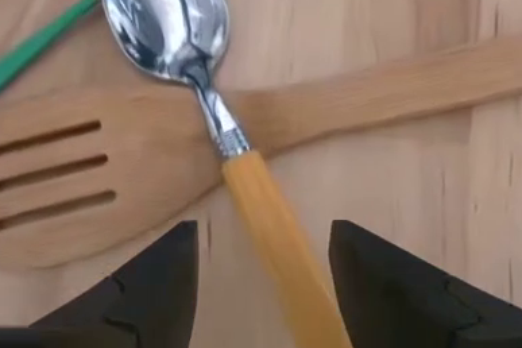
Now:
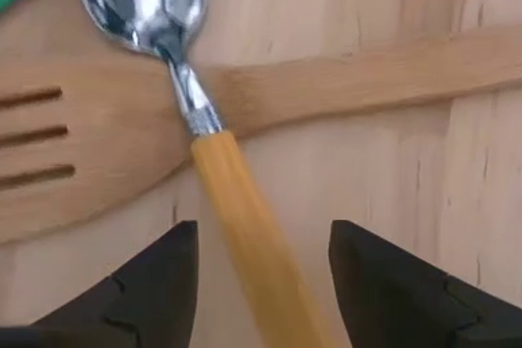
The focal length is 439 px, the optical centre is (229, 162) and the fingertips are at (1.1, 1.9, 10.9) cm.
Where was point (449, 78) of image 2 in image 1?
[467, 87]
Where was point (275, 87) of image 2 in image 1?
[298, 106]
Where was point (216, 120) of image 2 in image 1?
[243, 141]
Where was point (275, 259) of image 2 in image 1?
[306, 270]
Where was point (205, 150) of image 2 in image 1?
[235, 170]
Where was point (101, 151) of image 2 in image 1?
[139, 176]
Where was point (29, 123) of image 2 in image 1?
[72, 153]
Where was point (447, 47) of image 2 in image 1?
[463, 57]
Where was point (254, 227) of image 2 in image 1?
[283, 238]
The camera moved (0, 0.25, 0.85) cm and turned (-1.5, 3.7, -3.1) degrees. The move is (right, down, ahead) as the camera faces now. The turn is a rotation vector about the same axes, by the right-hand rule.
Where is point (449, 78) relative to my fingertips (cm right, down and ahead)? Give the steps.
Same point in image 1: (467, 87)
Lens distortion: small
With the camera's turn undone = (467, 87) rotated by (1.5, -3.7, 3.1) degrees = (436, 90)
Shift in x = 436 - 449 = -13 px
Pixels from centre = 436 - 229 = 207 px
Depth = (focal length * move right - pixels from centre * move ahead) / shift = (439 * 0 - 207 * 0.85) / (-13) = (0 - 175.95) / (-13) = -175.95 / (-13) = 13.5 cm
Right of the camera = (x - centre x) * depth / focal length = (449 - 229) * 13.5 / 439 = 6.8 cm
Down from the camera = (y - centre y) * depth / focal length = (78 - 162) * 13.5 / 439 = -2.6 cm
From the fingertips = (right, down, depth) - fingertips = (6.8, -2.6, 13.5) - (1.1, 1.9, 10.9) = (5.7, -4.5, 2.6) cm
Between the fingers? no
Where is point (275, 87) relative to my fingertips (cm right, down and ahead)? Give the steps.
Same point in image 1: (298, 106)
Lens distortion: small
With the camera's turn undone = (298, 106) rotated by (1.5, -3.7, 3.1) degrees = (273, 98)
Shift in y = 98 - 87 = 11 px
Pixels from centre = 98 - 162 = -64 px
Depth = (focal length * move down - pixels from centre * move ahead) / shift = (439 * 0.25 - (-64) * 0.85) / 11 = (109.75 - (-54.4)) / 11 = 164.15 / 11 = 14.9 cm
Right of the camera = (x - centre x) * depth / focal length = (275 - 229) * 14.9 / 439 = 1.6 cm
Down from the camera = (y - centre y) * depth / focal length = (87 - 162) * 14.9 / 439 = -2.5 cm
From the fingertips = (right, down, depth) - fingertips = (1.6, -2.5, 14.9) - (1.1, 1.9, 10.9) = (0.5, -4.4, 4.0) cm
Between the fingers? no
